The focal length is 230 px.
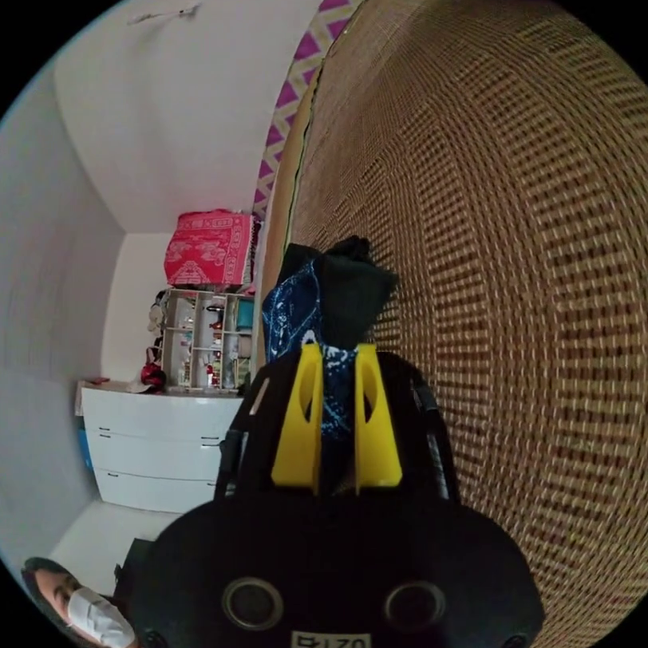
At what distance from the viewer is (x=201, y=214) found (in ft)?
8.249

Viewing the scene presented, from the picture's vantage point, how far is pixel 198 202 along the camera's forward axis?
2.372m

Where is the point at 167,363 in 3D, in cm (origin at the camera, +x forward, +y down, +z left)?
(258.6, 47.0, 209.3)

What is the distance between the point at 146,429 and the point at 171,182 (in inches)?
109.37

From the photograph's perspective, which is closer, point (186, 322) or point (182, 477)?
point (182, 477)

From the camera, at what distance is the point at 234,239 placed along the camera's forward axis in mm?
2556

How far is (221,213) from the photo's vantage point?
2.525m

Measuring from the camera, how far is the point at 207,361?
2.843 meters

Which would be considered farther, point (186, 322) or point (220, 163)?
point (186, 322)

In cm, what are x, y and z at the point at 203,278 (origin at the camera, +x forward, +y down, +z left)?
(254.5, -56.8, 147.3)

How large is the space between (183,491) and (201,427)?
964mm

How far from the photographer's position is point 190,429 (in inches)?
84.46

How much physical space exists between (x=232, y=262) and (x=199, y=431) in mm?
1992

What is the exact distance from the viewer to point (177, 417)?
2117 mm

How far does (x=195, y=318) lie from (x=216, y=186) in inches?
64.04

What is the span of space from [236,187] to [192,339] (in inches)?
75.23

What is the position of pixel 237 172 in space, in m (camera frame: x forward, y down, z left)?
(1.992, -1.568, 0.910)

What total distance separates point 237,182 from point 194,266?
1113 millimetres

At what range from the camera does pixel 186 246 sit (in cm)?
250.4

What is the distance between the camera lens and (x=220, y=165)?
187.6 cm
